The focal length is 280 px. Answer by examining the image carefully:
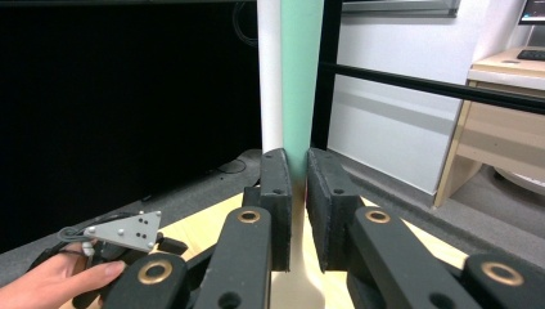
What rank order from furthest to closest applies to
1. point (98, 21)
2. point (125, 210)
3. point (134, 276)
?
point (125, 210), point (98, 21), point (134, 276)

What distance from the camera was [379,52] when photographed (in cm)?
144.8

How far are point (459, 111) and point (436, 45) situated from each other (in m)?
0.32

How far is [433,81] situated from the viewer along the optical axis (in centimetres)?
99.9

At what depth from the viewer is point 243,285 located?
4.9 centimetres

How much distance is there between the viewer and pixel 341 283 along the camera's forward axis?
16.51 inches

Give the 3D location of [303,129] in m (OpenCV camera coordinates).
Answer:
(0.011, -0.008, 0.095)

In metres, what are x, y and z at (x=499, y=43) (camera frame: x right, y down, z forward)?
(1.057, -0.516, 1.290)

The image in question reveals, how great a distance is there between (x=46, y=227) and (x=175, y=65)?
0.95 metres

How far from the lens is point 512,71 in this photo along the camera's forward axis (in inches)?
41.84

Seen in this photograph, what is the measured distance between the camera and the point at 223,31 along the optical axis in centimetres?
144.5

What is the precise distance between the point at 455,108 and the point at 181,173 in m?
1.43

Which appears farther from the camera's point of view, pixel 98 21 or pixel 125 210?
pixel 125 210

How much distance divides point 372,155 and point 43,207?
5.620 ft

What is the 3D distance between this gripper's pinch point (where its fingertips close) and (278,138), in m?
0.04

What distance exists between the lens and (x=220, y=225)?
538 millimetres

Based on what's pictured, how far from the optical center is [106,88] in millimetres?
1203

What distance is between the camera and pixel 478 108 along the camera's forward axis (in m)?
1.23

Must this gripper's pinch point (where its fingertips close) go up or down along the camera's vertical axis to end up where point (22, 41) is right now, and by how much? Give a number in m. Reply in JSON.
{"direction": "up", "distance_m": 0.405}

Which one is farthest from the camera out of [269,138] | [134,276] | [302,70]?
[269,138]

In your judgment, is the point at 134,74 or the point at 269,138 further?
the point at 134,74

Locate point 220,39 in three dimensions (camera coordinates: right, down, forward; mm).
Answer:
(-269, -599, 1454)

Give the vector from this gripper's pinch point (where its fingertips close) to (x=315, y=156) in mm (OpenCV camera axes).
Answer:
(6, -6, -14)

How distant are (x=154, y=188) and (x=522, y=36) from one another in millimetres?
2141

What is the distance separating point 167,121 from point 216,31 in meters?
0.53

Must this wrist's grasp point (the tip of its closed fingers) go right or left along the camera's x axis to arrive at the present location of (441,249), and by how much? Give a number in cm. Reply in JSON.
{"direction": "right", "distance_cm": 28.1}

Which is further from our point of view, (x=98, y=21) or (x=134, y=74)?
(x=134, y=74)
